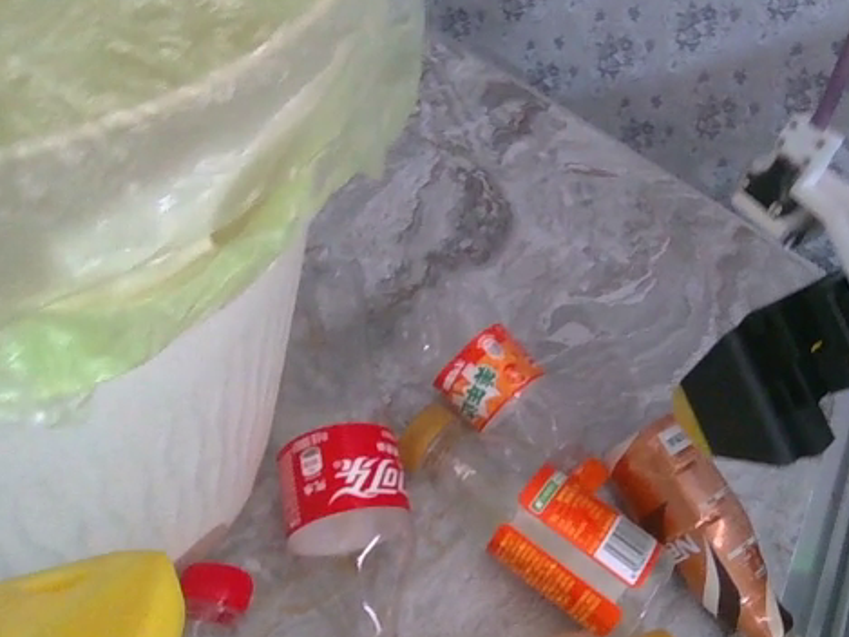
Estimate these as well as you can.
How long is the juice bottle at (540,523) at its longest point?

17.3 cm.

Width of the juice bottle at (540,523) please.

5.5 cm.

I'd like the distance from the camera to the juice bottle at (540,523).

35.9 cm.

